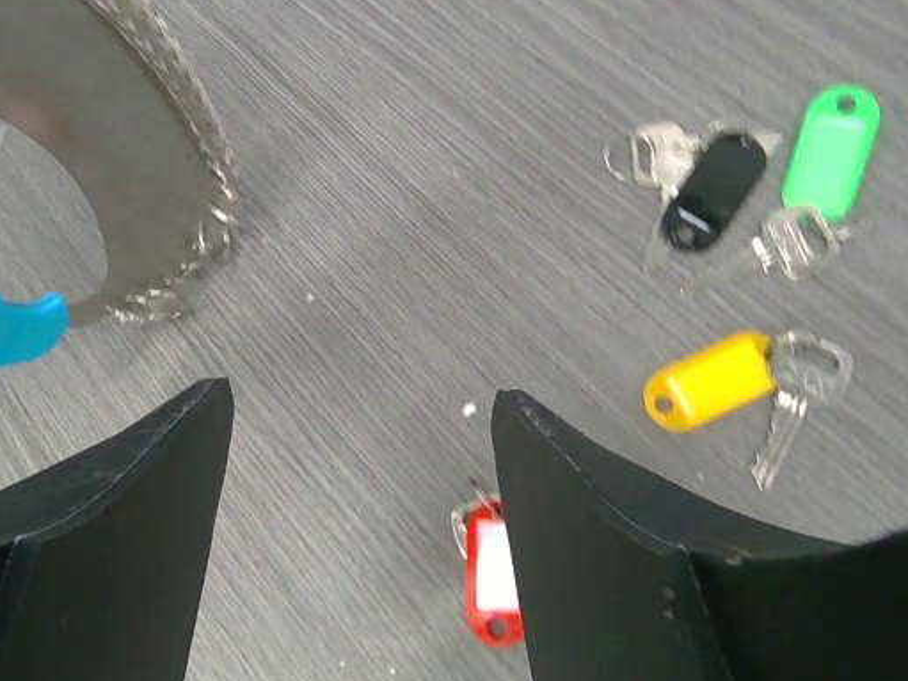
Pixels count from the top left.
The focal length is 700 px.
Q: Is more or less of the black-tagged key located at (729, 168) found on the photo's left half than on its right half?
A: less
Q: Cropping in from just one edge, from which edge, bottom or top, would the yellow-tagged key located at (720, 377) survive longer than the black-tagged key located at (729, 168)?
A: top
